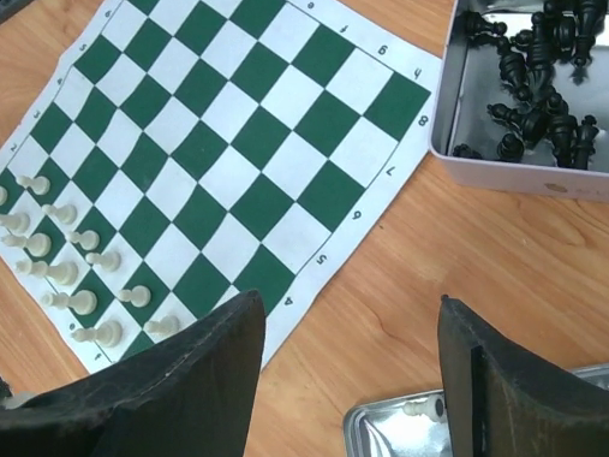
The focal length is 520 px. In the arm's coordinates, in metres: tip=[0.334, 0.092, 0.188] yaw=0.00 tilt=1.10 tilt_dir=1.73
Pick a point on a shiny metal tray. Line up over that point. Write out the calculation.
Shiny metal tray: at (398, 427)
Where the gripper would land: (446, 327)
Offset right in the picture ≈ -0.030 m
Offset up in the picture ≈ -0.059 m
Picture right, in the arm's axes = (cos(yaw), sin(yaw)) = (cos(0.00), sin(0.00)) = (1.000, 0.000)
Picture up, in the arm's axes = (-sin(yaw), cos(yaw)) = (0.000, 1.000)
Move = offset right × picture right + offset up × picture up = -0.030 × (1.000, 0.000) + (-0.059) × (0.000, 1.000) = (-0.030, -0.059) m
New position = tip + move = (0.334, 0.092) + (-0.030, -0.059) = (0.304, 0.033) m
Distance to move = √((-0.030)² + (-0.059)²) = 0.066 m
Lined up already (within 0.02 m)? 0.066 ≥ 0.02, so no
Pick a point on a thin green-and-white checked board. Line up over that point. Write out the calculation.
Thin green-and-white checked board: at (224, 123)
Where the gripper would land: (446, 327)
Offset right in the picture ≈ -0.163 m
Offset up in the picture ≈ 0.154 m
Picture right, in the arm's axes = (cos(yaw), sin(yaw)) = (cos(0.00), sin(0.00)) = (1.000, 0.000)
Picture up, in the arm's axes = (-sin(yaw), cos(yaw)) = (0.000, 1.000)
Move = offset right × picture right + offset up × picture up = -0.163 × (1.000, 0.000) + 0.154 × (0.000, 1.000) = (-0.163, 0.154) m
New position = tip + move = (0.334, 0.092) + (-0.163, 0.154) = (0.171, 0.246) m
Distance to move = √((-0.163)² + 0.154²) = 0.224 m
Lined up already (within 0.02 m)? 0.224 ≥ 0.02, so no
